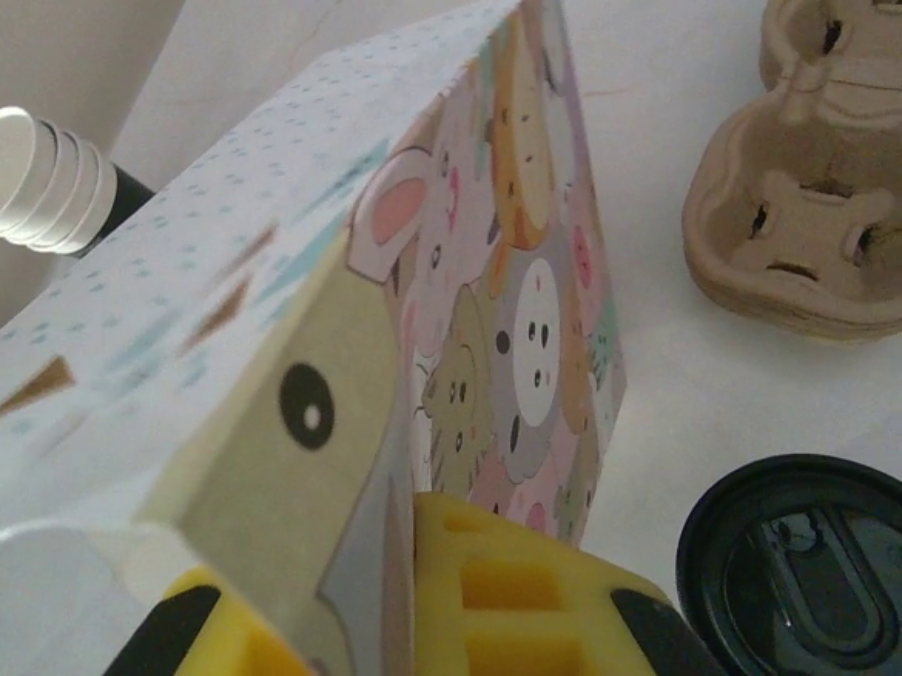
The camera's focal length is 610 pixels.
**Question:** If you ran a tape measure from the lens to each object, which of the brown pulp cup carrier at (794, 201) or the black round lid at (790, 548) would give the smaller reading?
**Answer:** the black round lid

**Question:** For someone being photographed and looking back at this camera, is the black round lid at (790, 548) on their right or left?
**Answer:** left

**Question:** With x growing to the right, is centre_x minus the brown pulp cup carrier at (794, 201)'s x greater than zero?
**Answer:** no

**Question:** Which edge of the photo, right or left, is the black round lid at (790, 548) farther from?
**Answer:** left

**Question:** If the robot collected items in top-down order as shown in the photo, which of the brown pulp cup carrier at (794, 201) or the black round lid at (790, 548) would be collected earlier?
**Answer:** the brown pulp cup carrier

